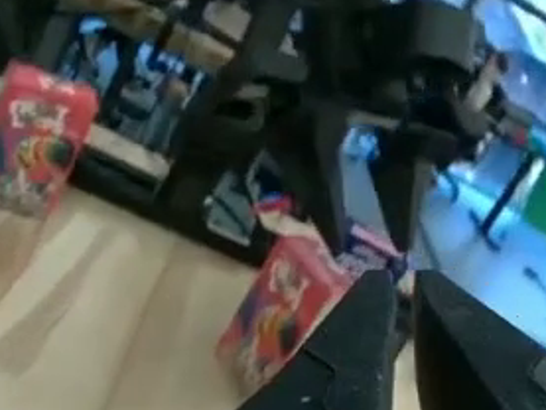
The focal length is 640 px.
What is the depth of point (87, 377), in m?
0.442
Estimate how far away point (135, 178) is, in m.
0.720
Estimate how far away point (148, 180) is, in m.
0.732
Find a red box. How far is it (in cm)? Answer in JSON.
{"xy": [40, 119], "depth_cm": 53.5}
